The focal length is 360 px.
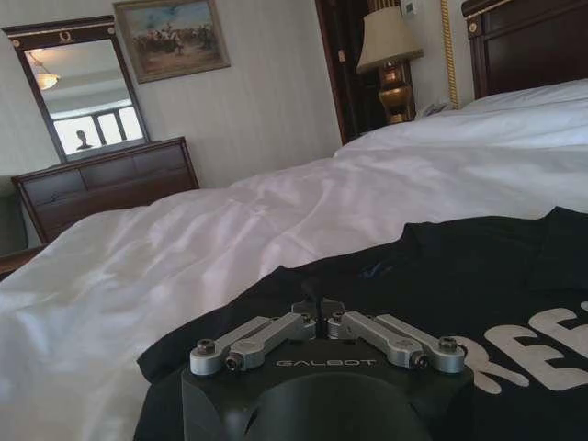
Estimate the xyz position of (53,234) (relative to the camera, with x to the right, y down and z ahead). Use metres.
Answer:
(-1.679, 0.064, 2.481)

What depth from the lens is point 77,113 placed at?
9.198 feet

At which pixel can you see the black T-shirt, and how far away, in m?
(441, 266), 0.352 m

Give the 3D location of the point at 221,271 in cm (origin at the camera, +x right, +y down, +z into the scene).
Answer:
(-9.7, 6.0, 46.9)

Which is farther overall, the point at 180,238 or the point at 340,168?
the point at 340,168

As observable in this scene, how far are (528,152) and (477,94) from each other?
5.017 ft

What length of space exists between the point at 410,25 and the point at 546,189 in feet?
7.624

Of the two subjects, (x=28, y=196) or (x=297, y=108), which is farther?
(x=297, y=108)

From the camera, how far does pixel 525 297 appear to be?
27.8 centimetres

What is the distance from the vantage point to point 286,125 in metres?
3.500

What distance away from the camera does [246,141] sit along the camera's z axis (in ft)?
11.113

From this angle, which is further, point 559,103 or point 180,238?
point 559,103

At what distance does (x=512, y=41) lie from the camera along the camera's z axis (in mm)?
1794

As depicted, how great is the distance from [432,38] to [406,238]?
2.324 meters

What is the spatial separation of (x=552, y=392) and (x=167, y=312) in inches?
13.98

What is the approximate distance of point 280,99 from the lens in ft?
11.278

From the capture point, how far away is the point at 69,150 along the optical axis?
281.7 centimetres

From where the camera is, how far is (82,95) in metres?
2.794
